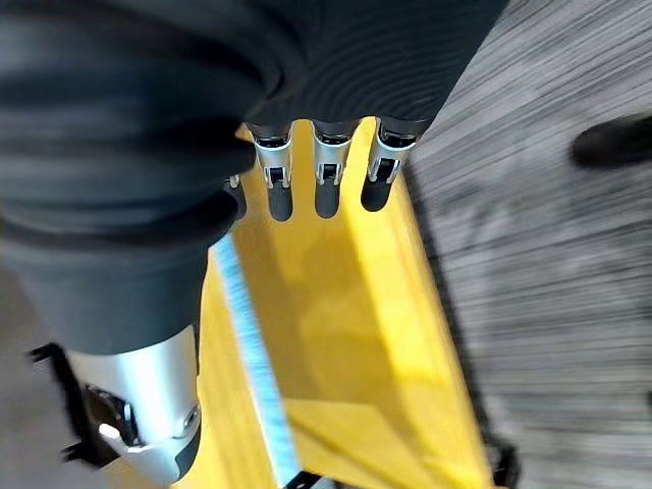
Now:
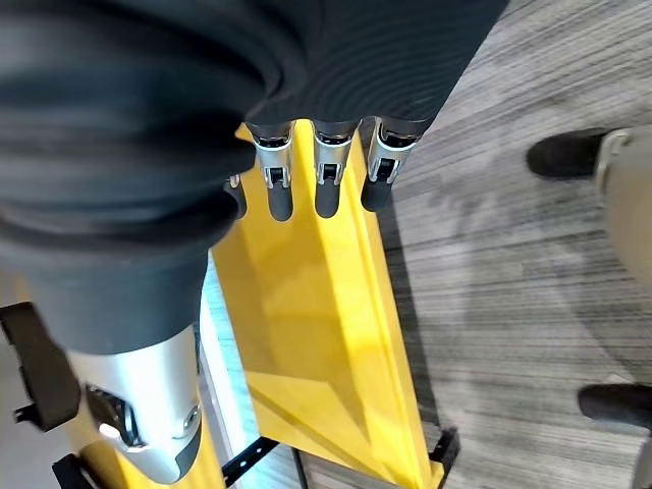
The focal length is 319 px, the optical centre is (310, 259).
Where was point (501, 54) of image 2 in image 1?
[532, 51]
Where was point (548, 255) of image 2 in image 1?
[606, 248]
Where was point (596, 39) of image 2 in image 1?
[631, 25]
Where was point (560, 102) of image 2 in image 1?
[601, 91]
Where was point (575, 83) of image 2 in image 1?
[614, 70]
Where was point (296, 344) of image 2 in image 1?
[336, 365]
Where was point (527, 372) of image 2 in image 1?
[592, 380]
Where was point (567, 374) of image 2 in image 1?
[636, 376]
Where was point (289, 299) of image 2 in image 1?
[325, 317]
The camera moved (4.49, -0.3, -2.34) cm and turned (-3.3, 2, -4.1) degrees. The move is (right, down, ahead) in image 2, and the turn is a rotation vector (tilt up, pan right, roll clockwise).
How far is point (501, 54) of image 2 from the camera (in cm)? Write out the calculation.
Match in image 1: (532, 51)
Lens distortion: small
Corrected for the turn = (532, 51) rotated by (3.3, -2, 4.1) degrees = (539, 46)
Disparity in x = 539 − 501 = 38 px
Pixels from centre = 539 − 310 = 229 px
Depth = (focal length × move right − pixels from centre × move ahead) ÷ disparity = (319 × 4.49 − 229 × (-2.34)) ÷ 38 = (1432.31 − (-535.86)) ÷ 38 = 1968.17 ÷ 38 = 51.8 cm
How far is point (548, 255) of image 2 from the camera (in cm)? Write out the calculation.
Match in image 1: (606, 248)
Lens distortion: small
Corrected for the turn = (606, 248) rotated by (3.3, -2, 4.1) degrees = (587, 250)
Disparity in x = 587 − 548 = 39 px
Pixels from centre = 587 − 310 = 277 px
Depth = (focal length × move right − pixels from centre × move ahead) ÷ disparity = (319 × 4.49 − 277 × (-2.34)) ÷ 39 = (1432.31 − (-648.18)) ÷ 39 = 2080.49 ÷ 39 = 53.3 cm
